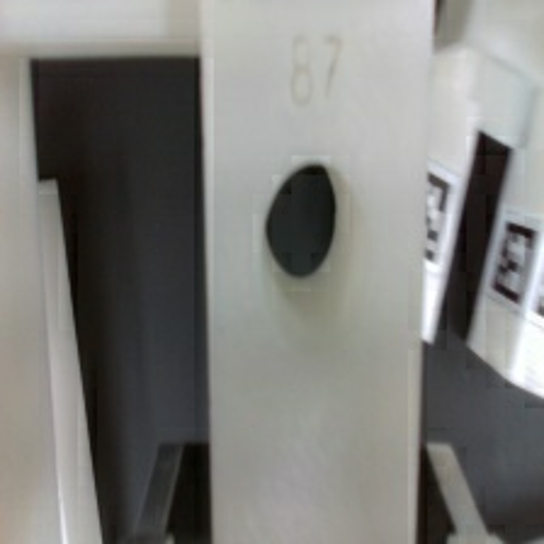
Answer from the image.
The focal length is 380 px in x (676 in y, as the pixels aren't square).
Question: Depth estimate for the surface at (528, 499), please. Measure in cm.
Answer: 21.4 cm

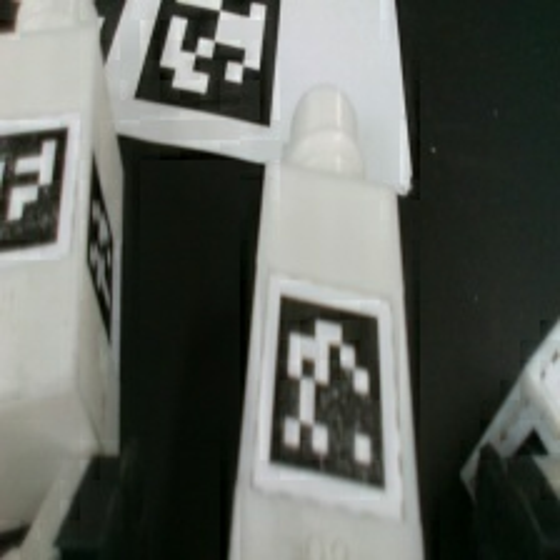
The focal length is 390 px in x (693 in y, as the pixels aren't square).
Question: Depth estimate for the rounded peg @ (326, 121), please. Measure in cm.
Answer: 10.3 cm

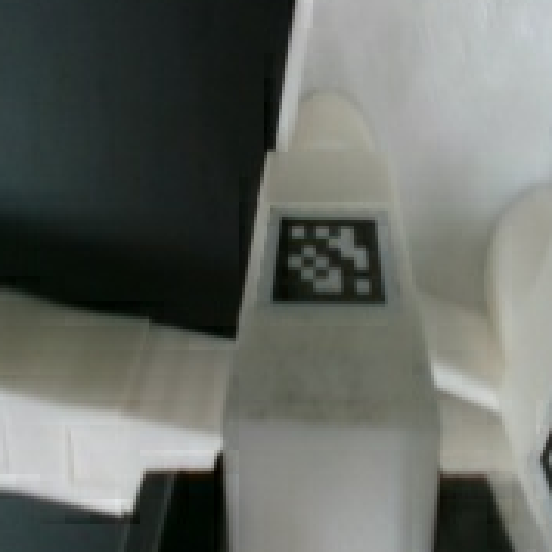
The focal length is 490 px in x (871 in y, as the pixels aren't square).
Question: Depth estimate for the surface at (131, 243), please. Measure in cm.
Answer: 16.6 cm

